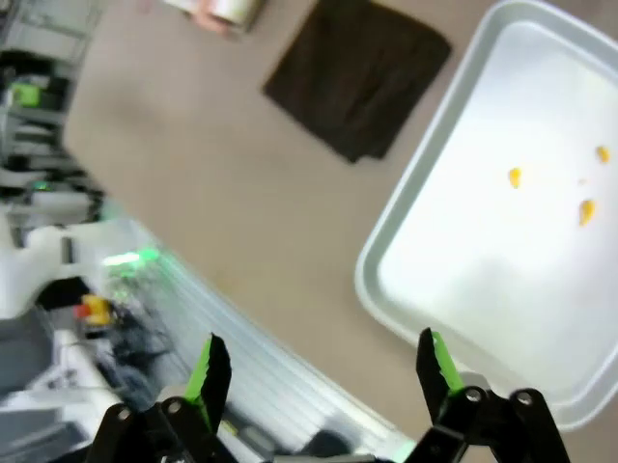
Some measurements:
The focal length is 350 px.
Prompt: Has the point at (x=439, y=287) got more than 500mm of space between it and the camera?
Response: no

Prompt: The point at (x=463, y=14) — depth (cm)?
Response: 28.9cm

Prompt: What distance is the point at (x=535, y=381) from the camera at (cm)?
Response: 27.9cm

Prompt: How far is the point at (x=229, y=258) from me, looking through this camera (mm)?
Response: 444mm

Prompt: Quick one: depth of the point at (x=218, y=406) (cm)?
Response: 11.1cm

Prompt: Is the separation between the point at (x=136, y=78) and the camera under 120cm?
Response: yes

